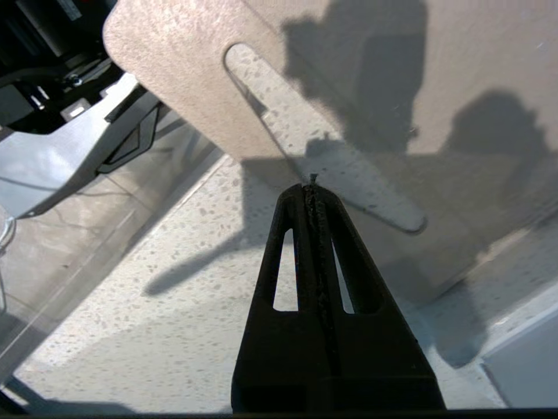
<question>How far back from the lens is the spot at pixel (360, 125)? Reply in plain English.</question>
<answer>The camera is 19.6 cm from the spot at pixel (360, 125).</answer>
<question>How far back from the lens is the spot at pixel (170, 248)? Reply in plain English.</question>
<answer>The camera is 23.0 cm from the spot at pixel (170, 248).</answer>
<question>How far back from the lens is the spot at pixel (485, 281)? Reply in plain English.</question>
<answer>The camera is 23.1 cm from the spot at pixel (485, 281).</answer>
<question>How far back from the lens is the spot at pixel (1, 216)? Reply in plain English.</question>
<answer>The camera is 112.1 cm from the spot at pixel (1, 216).</answer>
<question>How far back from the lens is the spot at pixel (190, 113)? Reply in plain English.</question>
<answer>The camera is 18.8 cm from the spot at pixel (190, 113).</answer>
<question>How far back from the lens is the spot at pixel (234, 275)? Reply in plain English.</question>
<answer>The camera is 24.0 cm from the spot at pixel (234, 275).</answer>
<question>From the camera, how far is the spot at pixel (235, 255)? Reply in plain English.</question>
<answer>23.2 cm or so.</answer>
